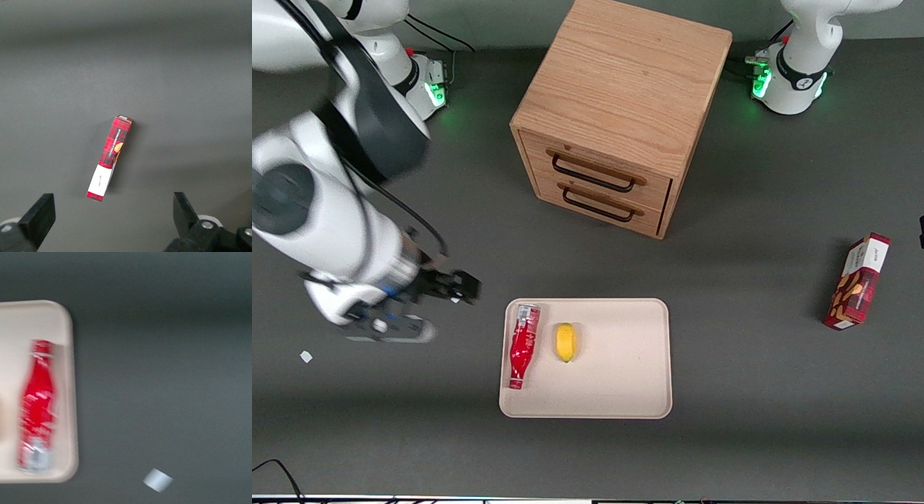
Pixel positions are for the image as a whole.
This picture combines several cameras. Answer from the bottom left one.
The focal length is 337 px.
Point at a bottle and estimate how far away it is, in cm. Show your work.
Pixel: (35, 411)
Endpoints: (35, 472), (42, 340)
Size in the image = √((42 − 35)² + (472 − 340)²) = 132 px
Actual size ≈ 19.7 cm
Distance = focal length × actual size ÷ size in the image = 337 × 19.7 ÷ 132 = 50.3 cm
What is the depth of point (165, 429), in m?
0.507
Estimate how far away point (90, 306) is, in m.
0.491
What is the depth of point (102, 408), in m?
0.509
